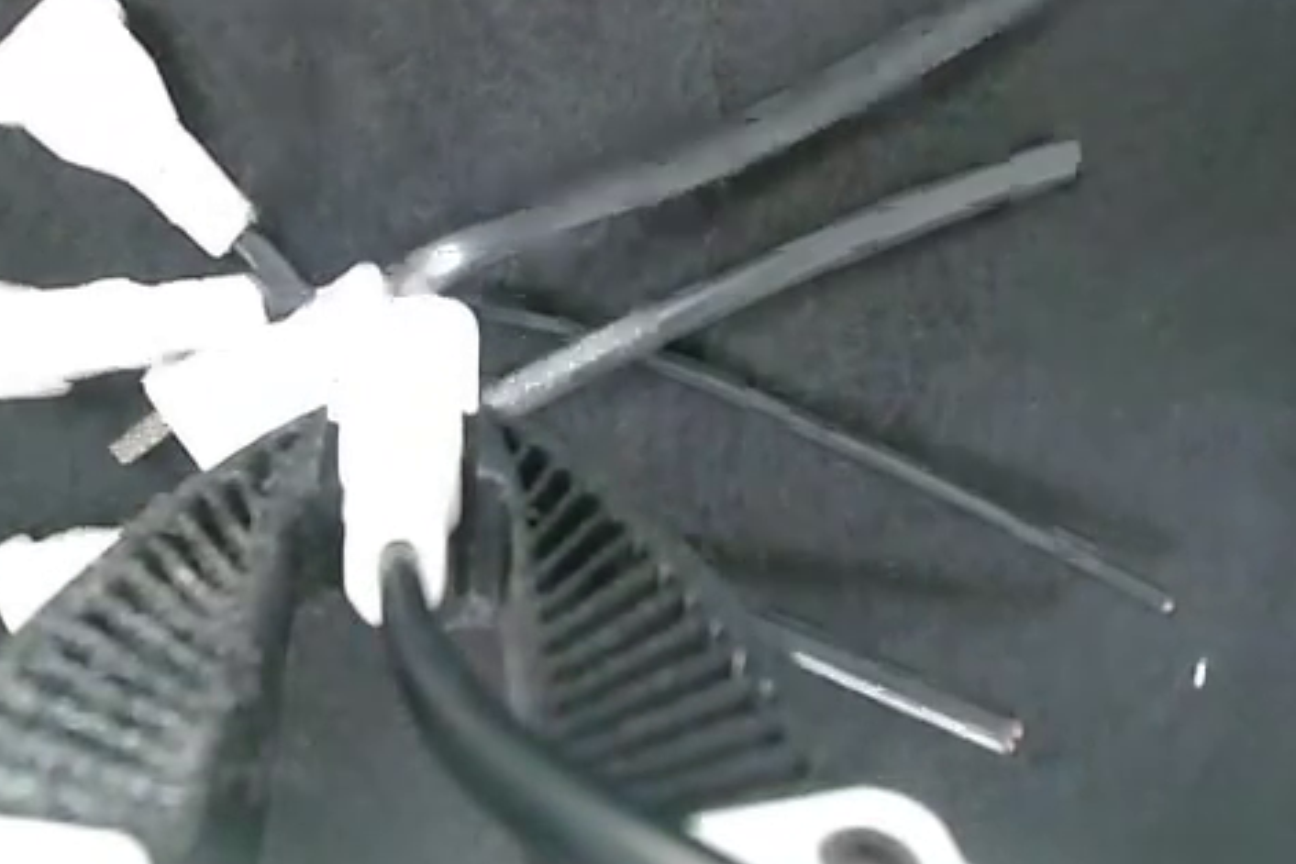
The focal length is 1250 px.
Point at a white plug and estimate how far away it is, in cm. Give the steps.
Pixel: (26, 342)
Edges: (69, 288), (71, 384)
Span in pixels = sqrt((71 - 69)^2 + (384 - 288)^2) = 96 px
Actual span ≈ 1.4 cm
Distance from the camera = focal length * actual span / span in pixels = 1250 * 1.4 / 96 = 18.2 cm
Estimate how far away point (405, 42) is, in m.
0.178
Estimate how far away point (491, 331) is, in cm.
18.1
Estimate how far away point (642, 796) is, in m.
0.081
